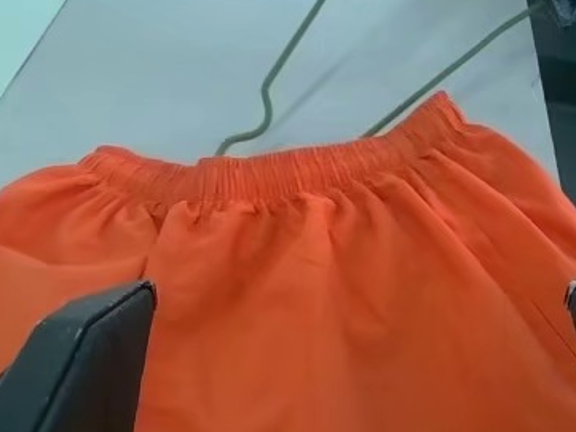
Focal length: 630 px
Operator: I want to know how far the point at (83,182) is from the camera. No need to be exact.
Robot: 36 cm
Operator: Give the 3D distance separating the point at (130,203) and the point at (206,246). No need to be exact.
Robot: 7 cm
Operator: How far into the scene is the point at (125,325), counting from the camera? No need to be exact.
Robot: 9 cm
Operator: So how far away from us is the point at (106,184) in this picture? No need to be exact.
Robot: 36 cm
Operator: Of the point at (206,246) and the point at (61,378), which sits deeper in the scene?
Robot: The point at (206,246)
